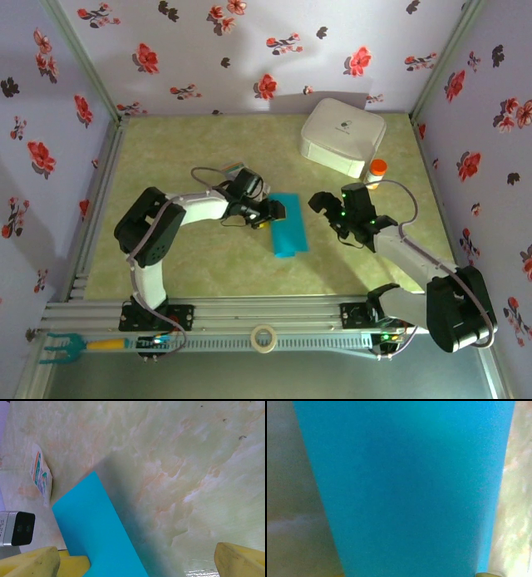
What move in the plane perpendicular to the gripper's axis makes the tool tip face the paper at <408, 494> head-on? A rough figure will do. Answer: Left: 0 cm and up: 5 cm
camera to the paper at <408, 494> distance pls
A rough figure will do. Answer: About 6 cm
